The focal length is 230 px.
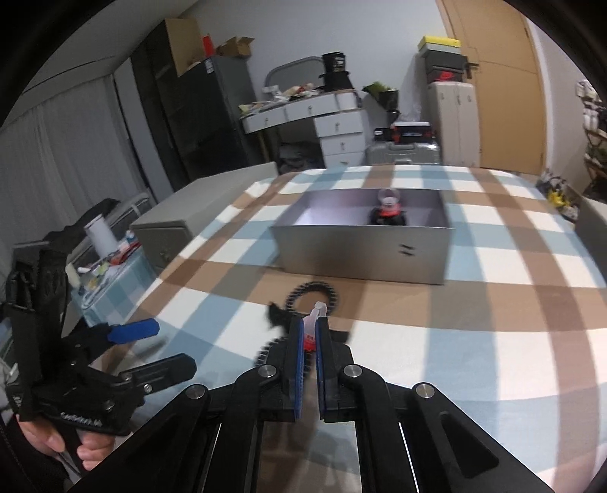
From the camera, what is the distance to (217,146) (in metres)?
1.859

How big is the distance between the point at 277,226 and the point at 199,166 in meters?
2.384

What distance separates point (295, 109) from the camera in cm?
145.2

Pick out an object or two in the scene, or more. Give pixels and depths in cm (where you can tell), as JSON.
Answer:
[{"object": "open grey box", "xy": [364, 250], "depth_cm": 22.0}, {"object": "small clear-and-red clip", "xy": [311, 321]}]

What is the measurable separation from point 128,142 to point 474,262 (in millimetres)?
3637

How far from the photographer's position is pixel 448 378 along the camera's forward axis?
0.135 metres

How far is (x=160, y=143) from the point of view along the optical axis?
2.087m

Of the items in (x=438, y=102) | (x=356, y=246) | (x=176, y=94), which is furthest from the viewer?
(x=176, y=94)

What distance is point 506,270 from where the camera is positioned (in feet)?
0.633

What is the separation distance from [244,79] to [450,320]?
2.473m

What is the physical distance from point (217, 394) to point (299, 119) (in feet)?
5.944

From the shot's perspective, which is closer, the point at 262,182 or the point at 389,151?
the point at 262,182

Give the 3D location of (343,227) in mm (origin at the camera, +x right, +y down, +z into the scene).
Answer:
(31, -33, 212)

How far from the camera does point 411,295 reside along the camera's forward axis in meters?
0.209

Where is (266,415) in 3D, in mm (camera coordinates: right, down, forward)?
(-14, 50, 65)

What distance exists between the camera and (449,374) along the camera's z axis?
0.137 meters

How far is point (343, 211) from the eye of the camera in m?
0.308

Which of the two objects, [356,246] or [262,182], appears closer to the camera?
[356,246]
